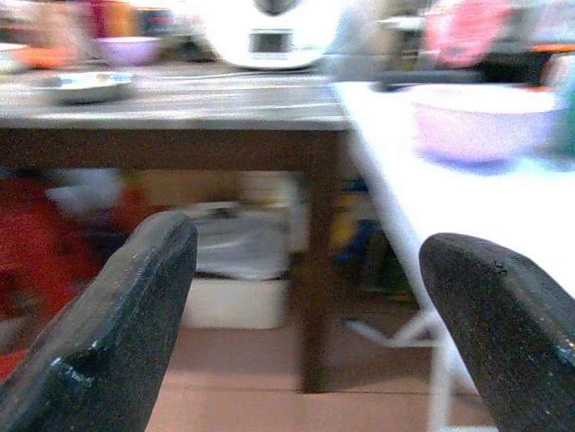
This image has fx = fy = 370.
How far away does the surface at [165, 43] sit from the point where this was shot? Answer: 105 cm
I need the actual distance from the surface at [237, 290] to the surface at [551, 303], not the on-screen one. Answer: 97 cm
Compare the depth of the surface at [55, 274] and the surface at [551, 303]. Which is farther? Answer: the surface at [55, 274]
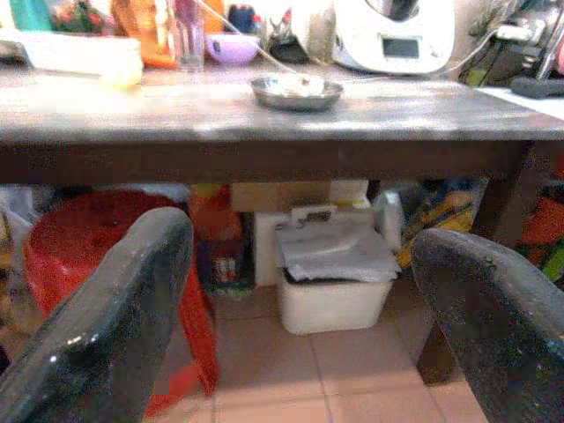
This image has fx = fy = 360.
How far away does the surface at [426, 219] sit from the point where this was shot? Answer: 109 cm
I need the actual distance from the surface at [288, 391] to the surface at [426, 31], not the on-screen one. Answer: 97 cm
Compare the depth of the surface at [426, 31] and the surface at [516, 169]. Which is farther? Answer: the surface at [426, 31]
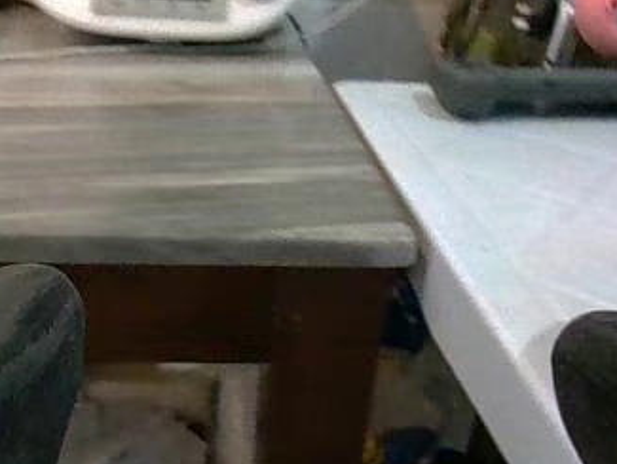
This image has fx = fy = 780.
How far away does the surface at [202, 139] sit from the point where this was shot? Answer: 50 cm
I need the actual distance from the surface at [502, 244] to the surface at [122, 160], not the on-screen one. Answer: 22 cm
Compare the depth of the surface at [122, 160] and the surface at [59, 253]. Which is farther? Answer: the surface at [122, 160]
